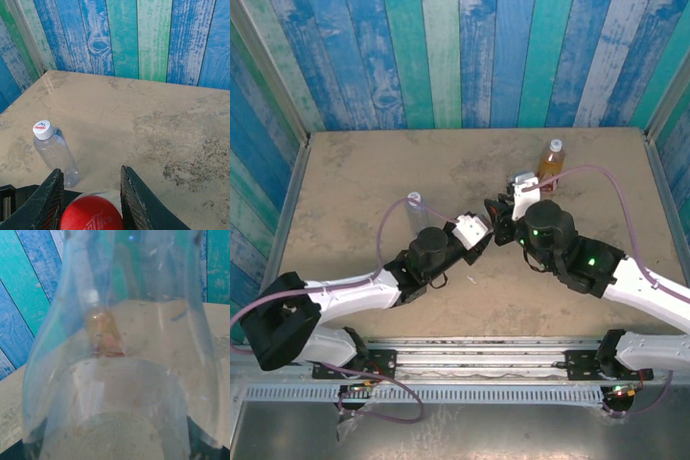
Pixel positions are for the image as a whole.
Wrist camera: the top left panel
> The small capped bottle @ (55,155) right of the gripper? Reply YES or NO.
NO
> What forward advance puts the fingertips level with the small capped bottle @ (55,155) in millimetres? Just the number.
196
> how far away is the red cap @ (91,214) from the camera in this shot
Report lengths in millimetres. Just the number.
75
